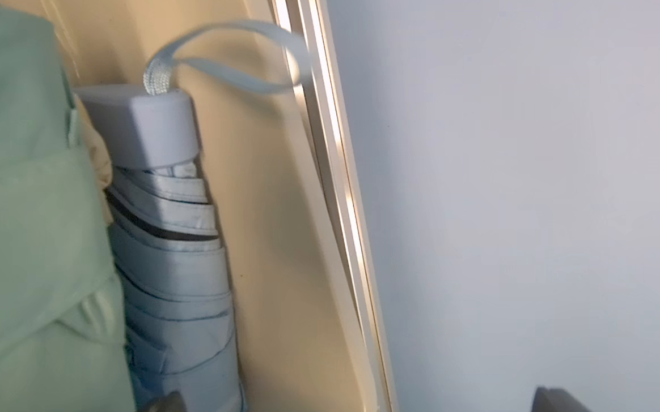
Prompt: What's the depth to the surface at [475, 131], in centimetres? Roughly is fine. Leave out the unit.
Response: 24

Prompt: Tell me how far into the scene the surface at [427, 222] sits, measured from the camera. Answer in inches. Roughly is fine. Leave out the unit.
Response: 11

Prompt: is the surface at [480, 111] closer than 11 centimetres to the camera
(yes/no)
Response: No

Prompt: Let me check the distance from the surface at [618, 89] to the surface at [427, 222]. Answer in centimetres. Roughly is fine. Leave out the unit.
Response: 14

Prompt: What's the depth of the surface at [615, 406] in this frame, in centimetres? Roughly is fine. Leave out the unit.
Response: 23

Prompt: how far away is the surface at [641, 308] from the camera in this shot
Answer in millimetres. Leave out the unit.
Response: 213

